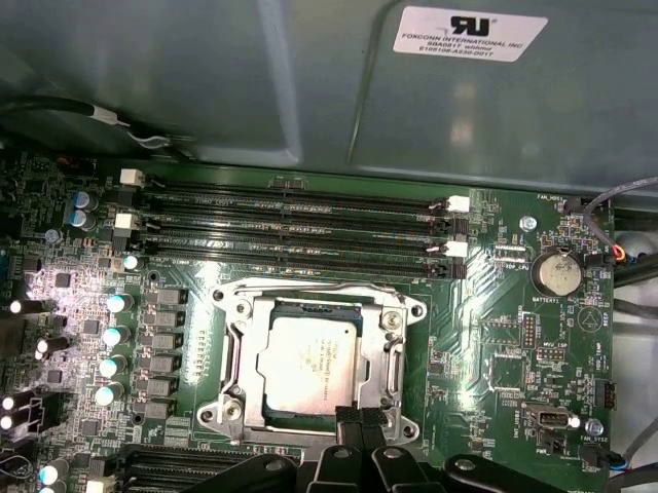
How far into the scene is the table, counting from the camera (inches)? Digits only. no table visible
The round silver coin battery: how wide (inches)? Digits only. 1.0
